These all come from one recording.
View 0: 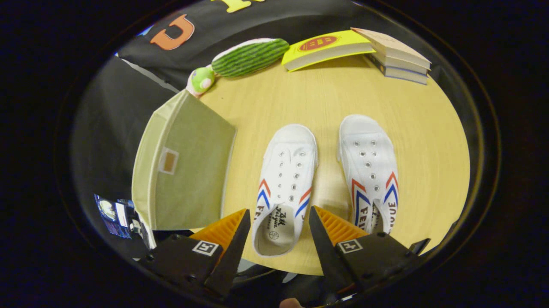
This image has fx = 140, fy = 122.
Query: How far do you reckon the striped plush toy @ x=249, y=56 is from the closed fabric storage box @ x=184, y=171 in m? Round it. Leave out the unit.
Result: 0.40
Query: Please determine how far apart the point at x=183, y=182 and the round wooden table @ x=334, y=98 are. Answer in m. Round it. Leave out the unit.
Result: 0.35
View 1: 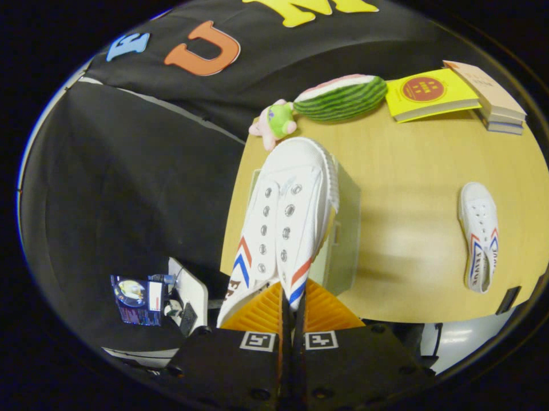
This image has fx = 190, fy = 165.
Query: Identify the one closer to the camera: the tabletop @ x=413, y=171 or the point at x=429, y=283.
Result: point at x=429, y=283
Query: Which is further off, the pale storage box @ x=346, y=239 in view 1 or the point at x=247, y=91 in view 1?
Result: point at x=247, y=91 in view 1
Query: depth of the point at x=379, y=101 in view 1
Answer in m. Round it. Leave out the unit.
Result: 0.39
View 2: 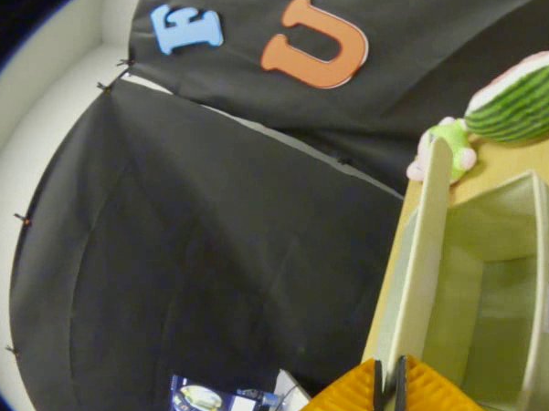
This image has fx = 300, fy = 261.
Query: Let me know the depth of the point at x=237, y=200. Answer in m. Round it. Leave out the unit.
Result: 1.20
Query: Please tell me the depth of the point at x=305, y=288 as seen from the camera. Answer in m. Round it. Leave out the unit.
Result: 1.12
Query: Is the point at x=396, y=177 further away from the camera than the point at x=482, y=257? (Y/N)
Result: Y.
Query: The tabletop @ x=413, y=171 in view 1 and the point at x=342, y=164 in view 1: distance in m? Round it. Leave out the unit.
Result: 0.19
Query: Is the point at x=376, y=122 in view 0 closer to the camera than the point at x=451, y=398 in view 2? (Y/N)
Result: N.
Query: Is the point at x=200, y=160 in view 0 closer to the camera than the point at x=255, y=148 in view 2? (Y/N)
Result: Y.
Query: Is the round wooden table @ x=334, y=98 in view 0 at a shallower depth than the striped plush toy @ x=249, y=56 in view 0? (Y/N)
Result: Y.
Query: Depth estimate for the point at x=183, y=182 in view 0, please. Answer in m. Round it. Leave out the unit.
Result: 0.19
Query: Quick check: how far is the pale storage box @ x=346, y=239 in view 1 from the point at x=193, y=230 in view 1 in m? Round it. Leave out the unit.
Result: 1.03
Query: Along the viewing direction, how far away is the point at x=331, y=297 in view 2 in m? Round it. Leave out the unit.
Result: 1.11
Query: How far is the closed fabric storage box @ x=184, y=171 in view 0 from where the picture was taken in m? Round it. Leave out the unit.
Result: 0.19
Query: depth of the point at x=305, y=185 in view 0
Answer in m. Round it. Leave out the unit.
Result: 0.19
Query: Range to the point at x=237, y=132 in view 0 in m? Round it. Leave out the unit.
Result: 0.33
